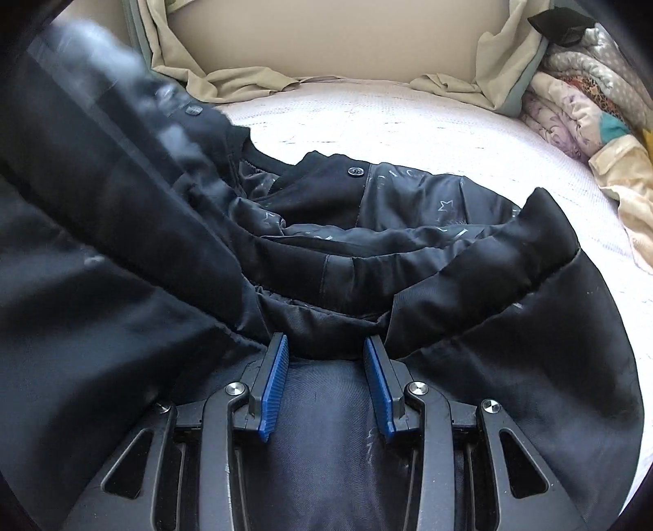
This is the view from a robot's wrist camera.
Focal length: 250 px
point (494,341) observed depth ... 3.0 in
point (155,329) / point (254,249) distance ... 2.7 in
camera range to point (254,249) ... 5.0 in
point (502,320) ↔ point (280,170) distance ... 8.9 in
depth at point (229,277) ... 3.9 in
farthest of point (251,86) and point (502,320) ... point (251,86)
